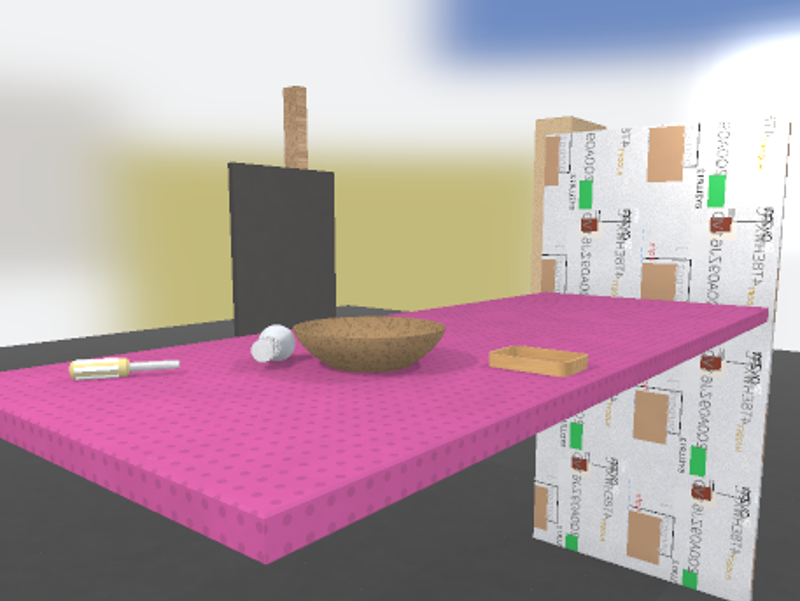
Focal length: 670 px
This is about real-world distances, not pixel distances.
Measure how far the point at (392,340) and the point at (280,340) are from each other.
15cm

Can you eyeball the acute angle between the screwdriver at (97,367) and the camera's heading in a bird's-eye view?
72 degrees

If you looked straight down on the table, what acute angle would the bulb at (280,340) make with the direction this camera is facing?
7 degrees

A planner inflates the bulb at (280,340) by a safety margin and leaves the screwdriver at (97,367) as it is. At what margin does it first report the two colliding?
7cm

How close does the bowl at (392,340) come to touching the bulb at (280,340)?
1cm

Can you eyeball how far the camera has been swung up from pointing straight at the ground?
84 degrees

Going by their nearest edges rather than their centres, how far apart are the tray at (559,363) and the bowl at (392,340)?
6cm

